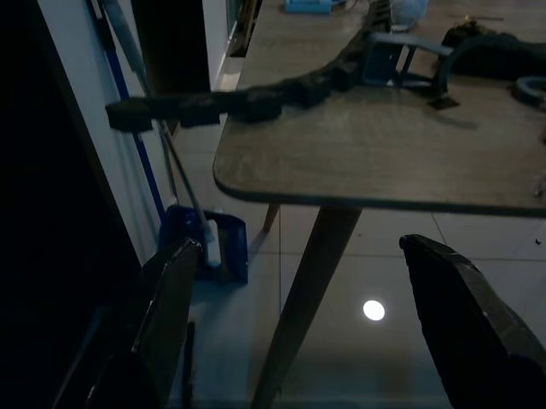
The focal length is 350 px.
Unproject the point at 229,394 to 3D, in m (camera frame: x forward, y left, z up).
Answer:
(0.831, 0.110, -0.459)

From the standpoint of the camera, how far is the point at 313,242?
435 millimetres

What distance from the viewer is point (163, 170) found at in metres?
1.055

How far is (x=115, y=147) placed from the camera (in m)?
0.749

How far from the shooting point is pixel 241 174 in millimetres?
259

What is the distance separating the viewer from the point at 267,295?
1029mm

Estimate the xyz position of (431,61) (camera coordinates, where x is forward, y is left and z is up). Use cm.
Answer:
(44.3, -19.6, 17.7)

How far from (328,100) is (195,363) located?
0.775 meters

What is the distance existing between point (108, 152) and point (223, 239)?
0.512 metres

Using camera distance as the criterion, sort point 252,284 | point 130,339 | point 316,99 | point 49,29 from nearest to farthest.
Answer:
point 130,339 < point 316,99 < point 49,29 < point 252,284

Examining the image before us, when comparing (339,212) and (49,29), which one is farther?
(49,29)

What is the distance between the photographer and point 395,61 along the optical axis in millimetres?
381

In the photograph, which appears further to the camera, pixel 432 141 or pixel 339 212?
pixel 339 212

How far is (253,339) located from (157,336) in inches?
36.20

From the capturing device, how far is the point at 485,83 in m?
0.403

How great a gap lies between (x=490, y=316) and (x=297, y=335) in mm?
488

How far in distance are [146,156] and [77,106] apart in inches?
10.73

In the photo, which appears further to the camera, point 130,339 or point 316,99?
point 316,99

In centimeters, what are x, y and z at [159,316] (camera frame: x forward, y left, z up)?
(7.5, 2.5, -2.5)

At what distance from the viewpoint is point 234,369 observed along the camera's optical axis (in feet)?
2.863

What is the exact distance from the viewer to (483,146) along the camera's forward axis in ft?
0.974

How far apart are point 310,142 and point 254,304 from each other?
2.610 feet

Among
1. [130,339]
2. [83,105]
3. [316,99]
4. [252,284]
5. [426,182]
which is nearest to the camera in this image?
[130,339]
